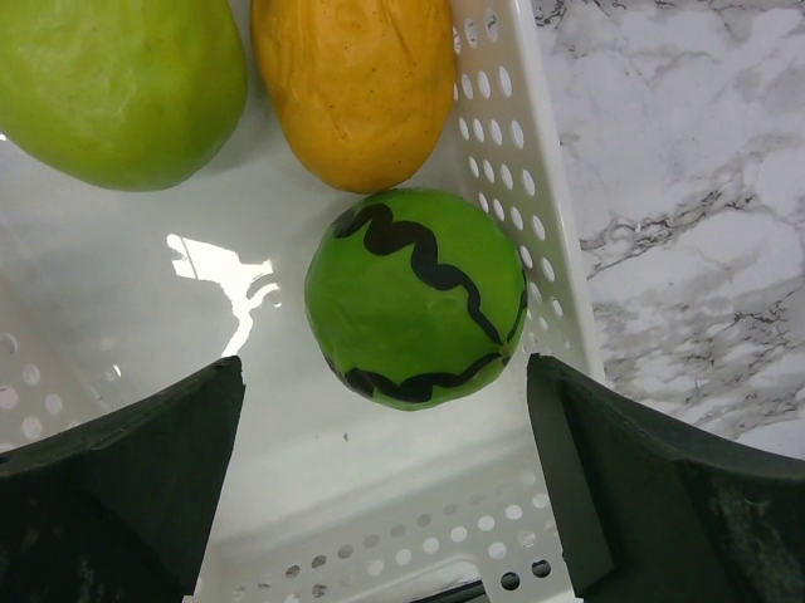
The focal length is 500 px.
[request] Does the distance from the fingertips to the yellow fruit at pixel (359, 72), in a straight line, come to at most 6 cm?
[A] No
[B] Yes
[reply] [A]
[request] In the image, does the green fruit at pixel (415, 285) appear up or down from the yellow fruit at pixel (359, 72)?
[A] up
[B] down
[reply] [B]
